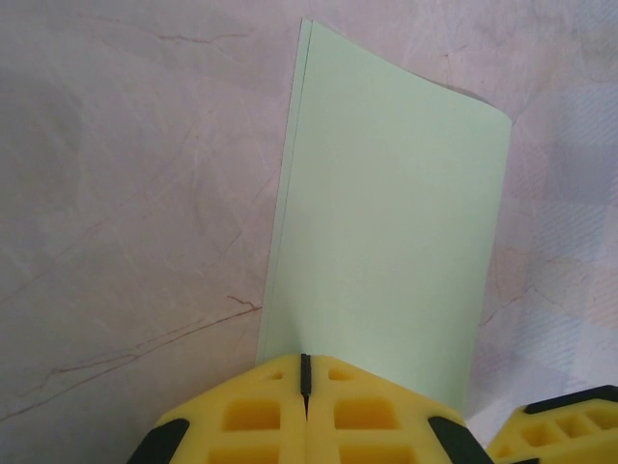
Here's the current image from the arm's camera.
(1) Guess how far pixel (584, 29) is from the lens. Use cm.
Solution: ~18.0 cm
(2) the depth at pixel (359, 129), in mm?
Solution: ~94 mm
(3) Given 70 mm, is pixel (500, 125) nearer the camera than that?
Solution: no
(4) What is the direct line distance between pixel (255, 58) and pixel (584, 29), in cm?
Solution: ~19.0 cm
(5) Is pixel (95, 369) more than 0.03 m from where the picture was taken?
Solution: yes
